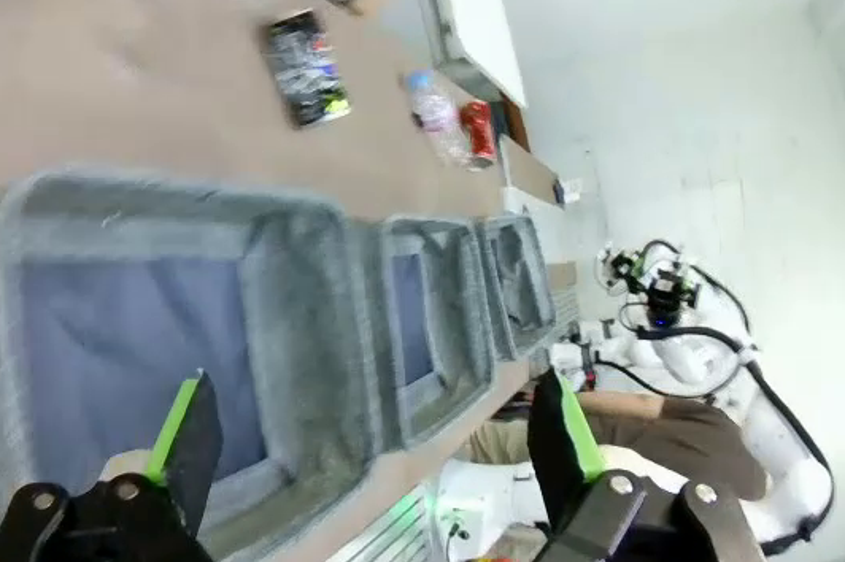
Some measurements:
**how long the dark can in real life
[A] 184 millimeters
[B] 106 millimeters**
B

